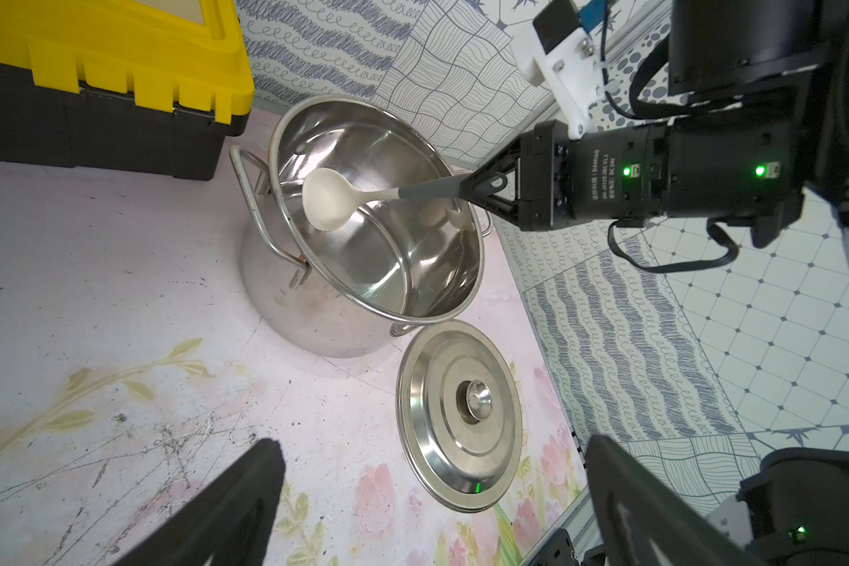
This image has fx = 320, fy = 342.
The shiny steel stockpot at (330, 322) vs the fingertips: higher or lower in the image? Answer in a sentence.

In the image, the shiny steel stockpot at (330, 322) appears higher than the fingertips.

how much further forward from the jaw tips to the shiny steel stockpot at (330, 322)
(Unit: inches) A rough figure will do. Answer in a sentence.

Along the tool axis, the shiny steel stockpot at (330, 322) sits beyond the tool tip by 8 in.

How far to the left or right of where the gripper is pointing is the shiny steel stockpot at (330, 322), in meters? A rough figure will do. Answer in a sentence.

The lateral move that lines the hand up with the shiny steel stockpot at (330, 322) is 0.10 m left.

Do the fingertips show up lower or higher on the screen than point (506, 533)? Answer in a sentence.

The fingertips are higher in the camera image.

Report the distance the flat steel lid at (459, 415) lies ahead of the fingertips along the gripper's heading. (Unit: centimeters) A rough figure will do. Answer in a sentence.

Depth-wise, along the approach, the flat steel lid at (459, 415) lies in front of the fingers by 28 cm.

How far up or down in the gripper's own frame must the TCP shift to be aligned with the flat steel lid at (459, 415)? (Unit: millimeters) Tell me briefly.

It's 309 mm down.

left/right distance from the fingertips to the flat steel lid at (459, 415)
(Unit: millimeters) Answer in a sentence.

The horizontal offset in the image from the tool tip to the flat steel lid at (459, 415) is 40 mm right.

